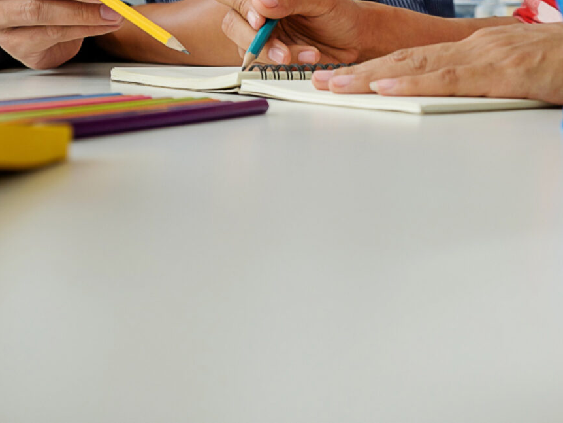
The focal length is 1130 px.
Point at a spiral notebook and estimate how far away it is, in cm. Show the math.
Pixel: (303, 91)
Edge pixels: (115, 69), (544, 106)
Size in the image = sqrt((544 - 115)**2 + (106 - 69)**2) = 431 px
True size ~ 27.4 cm
Depth = focal length * true size / size in the image = 1130 * 27.4 / 431 = 71.8 cm
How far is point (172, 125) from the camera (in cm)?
56.4
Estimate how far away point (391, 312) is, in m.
0.386
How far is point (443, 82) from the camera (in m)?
0.678
